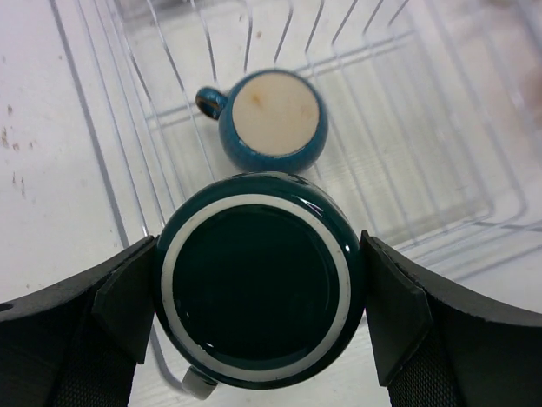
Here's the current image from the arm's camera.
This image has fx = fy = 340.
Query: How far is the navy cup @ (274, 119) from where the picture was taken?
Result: around 239 millimetres
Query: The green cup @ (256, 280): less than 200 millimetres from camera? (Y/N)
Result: Y
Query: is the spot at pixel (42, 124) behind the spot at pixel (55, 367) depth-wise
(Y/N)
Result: Y
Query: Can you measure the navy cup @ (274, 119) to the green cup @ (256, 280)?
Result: around 148 millimetres
